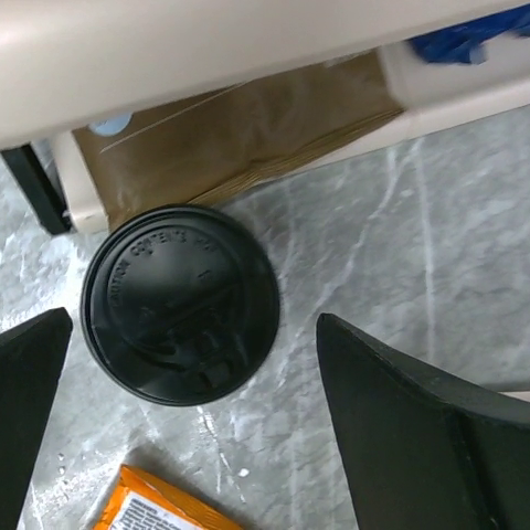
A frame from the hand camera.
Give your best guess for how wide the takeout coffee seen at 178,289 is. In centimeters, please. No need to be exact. I'd say 9 cm.
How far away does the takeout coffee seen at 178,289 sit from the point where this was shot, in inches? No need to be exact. Estimated at 7 in.
